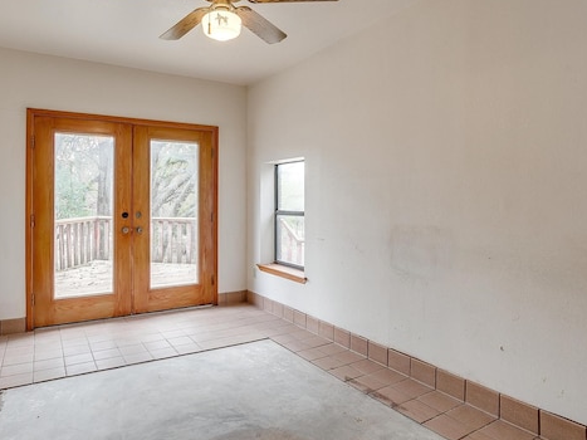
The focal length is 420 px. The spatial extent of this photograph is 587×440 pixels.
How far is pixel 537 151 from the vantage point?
2.35m

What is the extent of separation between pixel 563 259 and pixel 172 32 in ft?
8.67

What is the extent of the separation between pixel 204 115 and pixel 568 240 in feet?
12.4

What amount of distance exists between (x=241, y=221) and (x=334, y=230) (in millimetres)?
1692

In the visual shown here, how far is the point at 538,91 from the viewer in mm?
2338

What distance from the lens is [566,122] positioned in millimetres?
2233

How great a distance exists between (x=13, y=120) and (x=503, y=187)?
13.5 ft

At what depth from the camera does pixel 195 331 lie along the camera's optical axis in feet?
12.9

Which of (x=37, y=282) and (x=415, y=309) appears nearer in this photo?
(x=415, y=309)

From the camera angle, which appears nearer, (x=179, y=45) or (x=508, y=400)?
(x=508, y=400)

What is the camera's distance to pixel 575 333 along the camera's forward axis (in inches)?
87.7

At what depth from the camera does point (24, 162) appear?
3794 millimetres

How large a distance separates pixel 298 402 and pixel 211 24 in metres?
2.30

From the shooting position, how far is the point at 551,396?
2.32 m

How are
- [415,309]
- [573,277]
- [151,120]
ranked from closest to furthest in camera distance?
[573,277], [415,309], [151,120]

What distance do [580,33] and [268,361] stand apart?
9.33 feet

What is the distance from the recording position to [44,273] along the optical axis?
394 centimetres

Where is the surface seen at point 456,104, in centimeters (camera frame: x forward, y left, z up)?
(274, -105, 74)

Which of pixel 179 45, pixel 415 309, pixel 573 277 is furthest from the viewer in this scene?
pixel 179 45

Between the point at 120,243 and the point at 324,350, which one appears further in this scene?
the point at 120,243

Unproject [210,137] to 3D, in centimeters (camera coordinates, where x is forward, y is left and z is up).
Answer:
(485, 99, 97)

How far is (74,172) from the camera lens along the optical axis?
4044 millimetres

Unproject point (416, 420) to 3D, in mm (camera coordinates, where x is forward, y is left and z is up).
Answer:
(2463, -705, -1158)
